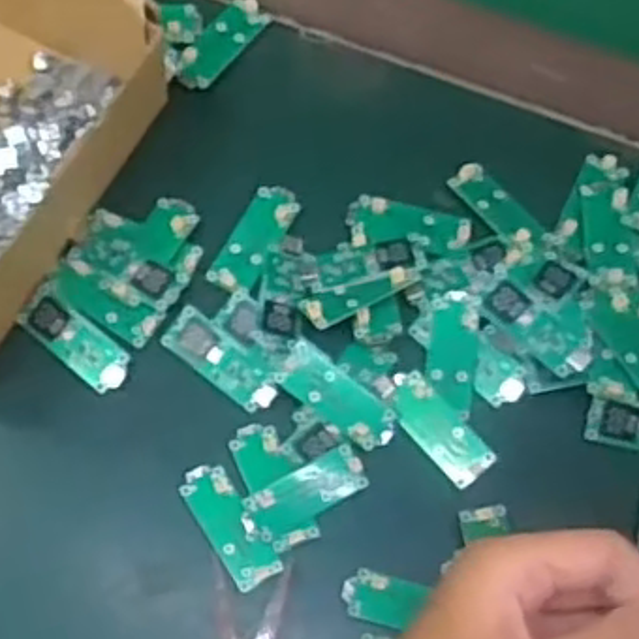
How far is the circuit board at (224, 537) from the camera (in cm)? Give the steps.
Opposite edges: (191, 469), (265, 584)
Physical size ~ 5.3 cm
Size in pixels = sqrt((265 - 191)**2 + (584 - 469)**2) = 137 px
Focal length ~ 1050 px
Distance = focal length * physical size / size in pixels = 1050 * 5.3 / 137 = 40.6 cm
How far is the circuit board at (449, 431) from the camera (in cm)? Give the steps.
Opposite edges: (393, 380), (483, 475)
Physical size ~ 5.2 cm
Size in pixels = sqrt((483 - 393)**2 + (475 - 380)**2) = 131 px
Distance = focal length * physical size / size in pixels = 1050 * 5.2 / 131 = 41.7 cm
